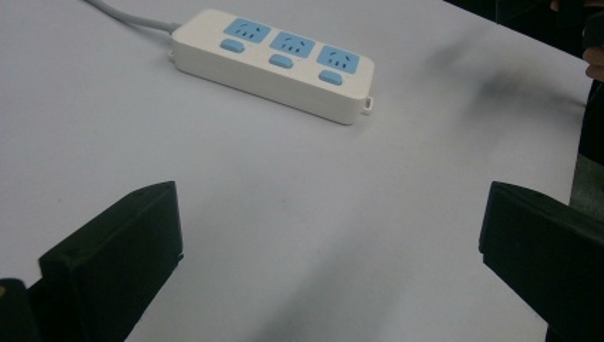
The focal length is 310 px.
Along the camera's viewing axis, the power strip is 24.6 centimetres out.
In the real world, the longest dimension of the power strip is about 16.7 centimetres.
